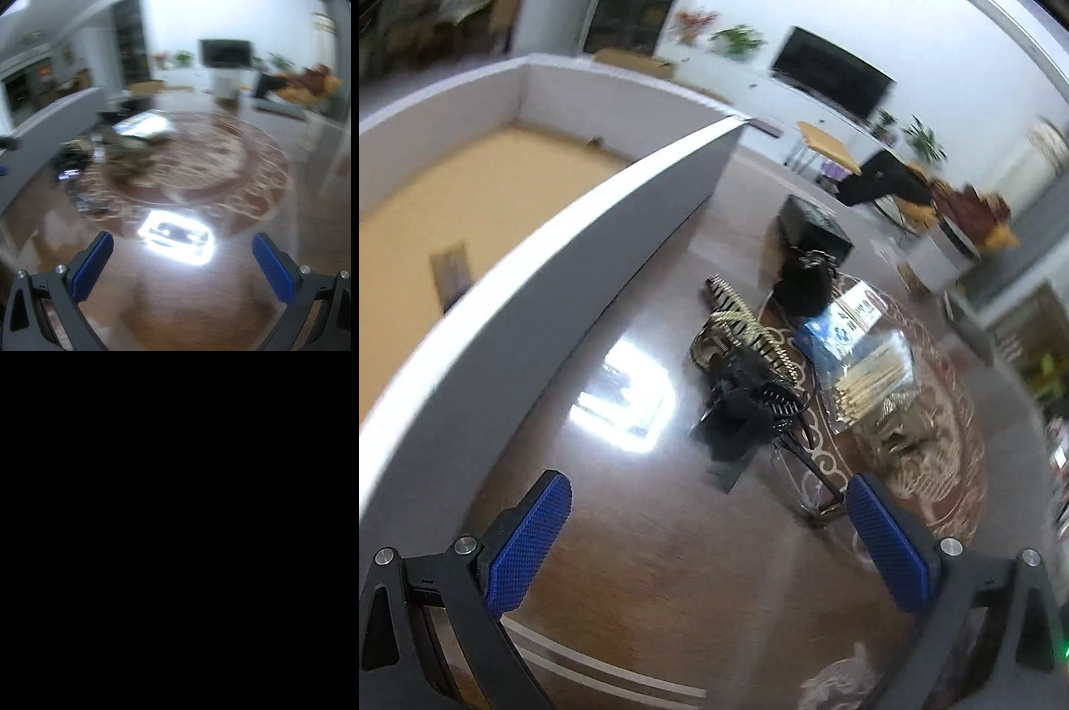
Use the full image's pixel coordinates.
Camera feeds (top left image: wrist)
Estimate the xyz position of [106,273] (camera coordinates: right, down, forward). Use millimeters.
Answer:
(-67, 92, 130)

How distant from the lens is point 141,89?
278.3 cm

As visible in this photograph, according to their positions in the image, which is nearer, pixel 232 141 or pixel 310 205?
pixel 310 205

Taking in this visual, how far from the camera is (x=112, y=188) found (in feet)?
0.72

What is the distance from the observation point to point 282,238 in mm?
132

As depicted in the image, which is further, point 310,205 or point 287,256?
point 310,205

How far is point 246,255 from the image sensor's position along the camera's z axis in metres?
0.13

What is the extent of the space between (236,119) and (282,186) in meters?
0.21

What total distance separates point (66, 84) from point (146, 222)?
4.66 meters

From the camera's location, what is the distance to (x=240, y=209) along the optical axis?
16.8cm

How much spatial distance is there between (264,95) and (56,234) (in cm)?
201.1

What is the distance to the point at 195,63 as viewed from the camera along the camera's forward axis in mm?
2555

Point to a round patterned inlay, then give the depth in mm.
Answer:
[205,162], 236 mm

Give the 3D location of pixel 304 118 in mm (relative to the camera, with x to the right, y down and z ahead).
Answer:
(363, -168, 346)

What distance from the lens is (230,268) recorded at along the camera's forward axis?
122mm

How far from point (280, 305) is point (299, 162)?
0.21 m

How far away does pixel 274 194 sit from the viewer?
0.577 ft

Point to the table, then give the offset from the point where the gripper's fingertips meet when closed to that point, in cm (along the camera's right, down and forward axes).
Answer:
[314,243], offset (13.9, 2.4, -1.0)

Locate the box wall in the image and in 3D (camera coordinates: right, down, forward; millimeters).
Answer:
(43, 140), at (-314, -88, 300)
